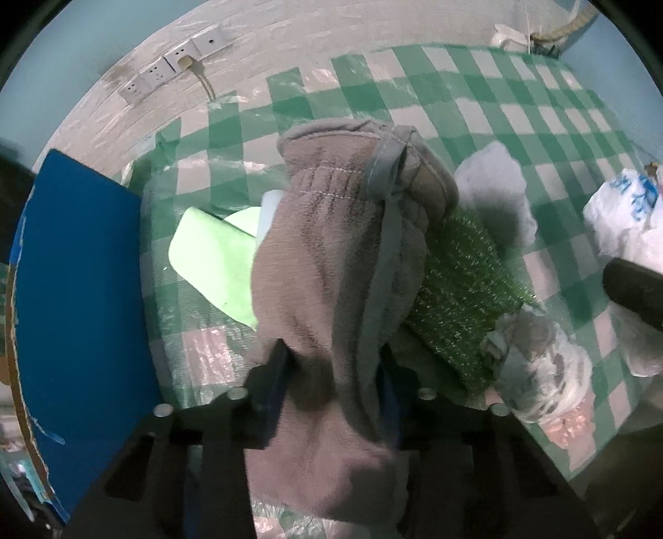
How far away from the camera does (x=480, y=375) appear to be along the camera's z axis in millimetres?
118

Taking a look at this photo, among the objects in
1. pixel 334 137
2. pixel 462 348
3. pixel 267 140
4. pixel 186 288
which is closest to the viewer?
pixel 334 137

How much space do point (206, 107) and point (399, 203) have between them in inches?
7.97

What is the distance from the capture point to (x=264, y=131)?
0.170 m

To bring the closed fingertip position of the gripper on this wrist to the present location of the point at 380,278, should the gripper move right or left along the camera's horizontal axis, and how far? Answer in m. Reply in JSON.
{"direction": "right", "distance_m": 0.020}

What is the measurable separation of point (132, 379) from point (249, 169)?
175 mm

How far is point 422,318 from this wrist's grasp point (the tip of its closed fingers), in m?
0.053

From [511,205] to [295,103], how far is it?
0.173m

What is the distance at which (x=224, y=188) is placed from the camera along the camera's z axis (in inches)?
6.45

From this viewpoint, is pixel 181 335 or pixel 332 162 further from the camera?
pixel 181 335

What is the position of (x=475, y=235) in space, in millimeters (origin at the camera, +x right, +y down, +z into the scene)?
(82, -25, 124)

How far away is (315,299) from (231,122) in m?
0.174

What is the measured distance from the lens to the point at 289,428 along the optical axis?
0.337 ft

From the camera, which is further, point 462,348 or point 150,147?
point 150,147

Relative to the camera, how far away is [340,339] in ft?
0.309

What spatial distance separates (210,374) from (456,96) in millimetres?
281

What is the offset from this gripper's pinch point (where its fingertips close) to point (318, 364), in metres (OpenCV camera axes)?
(-0.004, 0.001, -0.028)

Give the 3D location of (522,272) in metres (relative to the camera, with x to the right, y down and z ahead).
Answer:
(0.132, -0.005, 0.137)

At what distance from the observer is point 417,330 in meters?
0.132

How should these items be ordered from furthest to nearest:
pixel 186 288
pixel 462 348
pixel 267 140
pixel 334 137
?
pixel 267 140 > pixel 186 288 > pixel 462 348 > pixel 334 137

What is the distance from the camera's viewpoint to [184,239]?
148 millimetres

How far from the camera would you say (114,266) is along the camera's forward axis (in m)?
0.144

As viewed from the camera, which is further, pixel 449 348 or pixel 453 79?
pixel 453 79

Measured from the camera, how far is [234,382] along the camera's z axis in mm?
136

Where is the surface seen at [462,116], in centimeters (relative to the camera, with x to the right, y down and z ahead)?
(10.9, -13.3, 15.6)

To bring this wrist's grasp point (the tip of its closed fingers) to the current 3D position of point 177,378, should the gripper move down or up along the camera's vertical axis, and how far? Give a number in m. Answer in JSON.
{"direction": "down", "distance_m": 0.029}

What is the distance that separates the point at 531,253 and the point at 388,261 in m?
0.127
